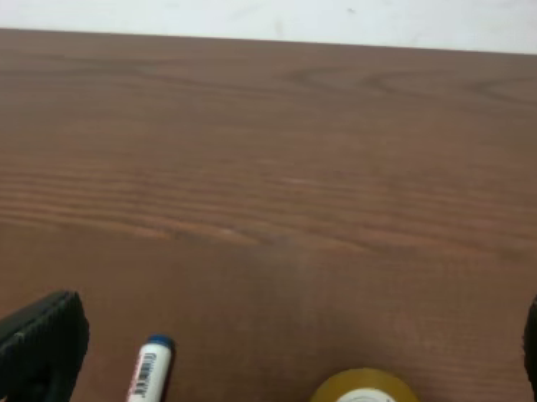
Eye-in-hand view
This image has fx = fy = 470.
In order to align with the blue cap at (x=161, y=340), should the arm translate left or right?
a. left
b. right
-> a
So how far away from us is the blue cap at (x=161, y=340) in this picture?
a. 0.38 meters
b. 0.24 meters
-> b
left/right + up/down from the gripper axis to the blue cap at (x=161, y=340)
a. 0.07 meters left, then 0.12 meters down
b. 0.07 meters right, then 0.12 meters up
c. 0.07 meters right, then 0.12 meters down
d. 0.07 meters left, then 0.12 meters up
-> a
